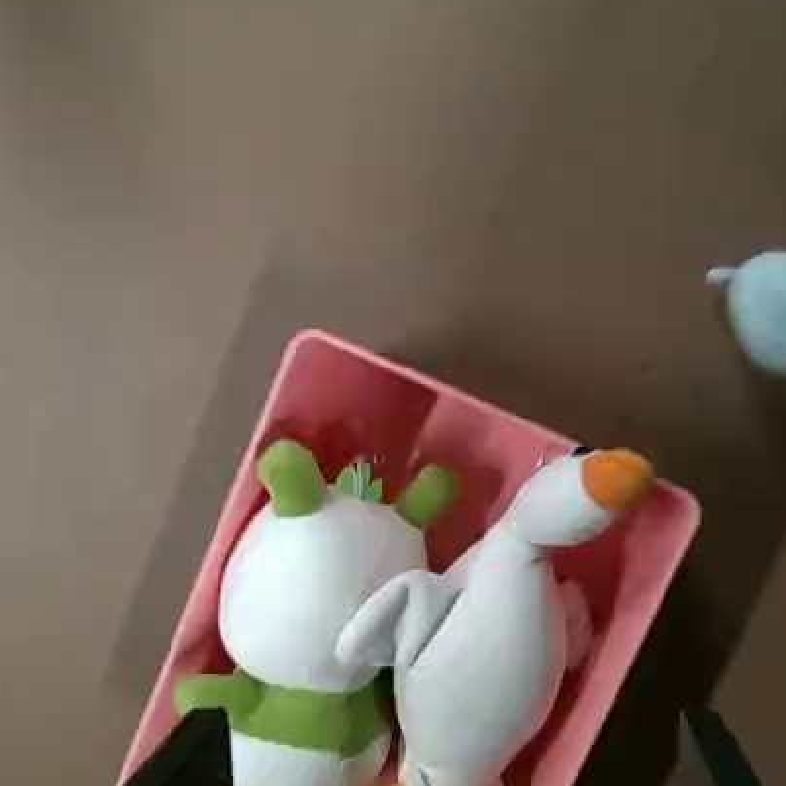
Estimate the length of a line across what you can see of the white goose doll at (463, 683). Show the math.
Physical size ≈ 13.4 cm
Edge pixels: (339, 637), (547, 714)
Apparent size = √((547 - 339)² + (714 - 637)²) = 222 px
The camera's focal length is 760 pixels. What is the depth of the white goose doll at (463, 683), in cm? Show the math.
Distance = focal length × physical size / apparent size = 760 × 13.4 / 222 = 45.9 cm
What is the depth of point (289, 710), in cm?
43.1
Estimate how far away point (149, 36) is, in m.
0.502
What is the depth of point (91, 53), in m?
0.506
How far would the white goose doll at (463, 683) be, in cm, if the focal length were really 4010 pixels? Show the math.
Distance = focal length × physical size / apparent size = 4010 × 13.4 / 222 = 242.0 cm
